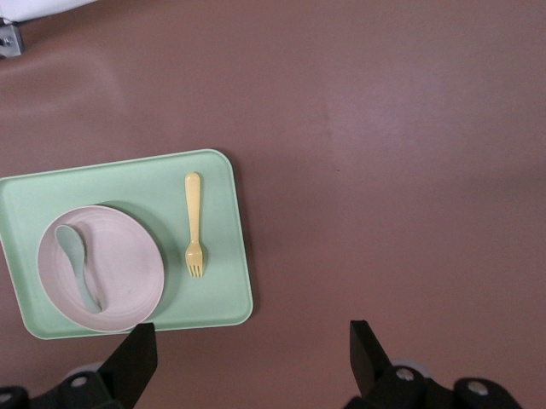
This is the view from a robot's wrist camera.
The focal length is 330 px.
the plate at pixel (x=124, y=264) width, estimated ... 19.1 cm
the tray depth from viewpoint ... 48.3 cm
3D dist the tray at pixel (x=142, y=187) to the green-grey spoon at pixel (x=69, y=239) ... 14.4 cm
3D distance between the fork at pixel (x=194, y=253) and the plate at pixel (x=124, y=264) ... 11.5 cm
